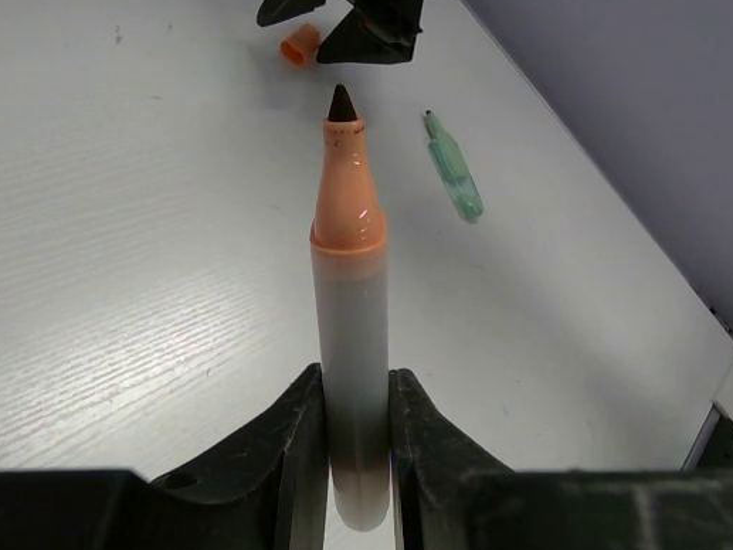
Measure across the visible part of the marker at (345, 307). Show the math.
Actual size ≈ 1.4 cm
Endpoints: (317, 308), (386, 307)
Apparent size = sqrt((386 - 317)^2 + (308 - 307)^2) = 69 px
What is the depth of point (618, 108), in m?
0.66
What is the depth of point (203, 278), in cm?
32.2
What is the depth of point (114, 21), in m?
0.38
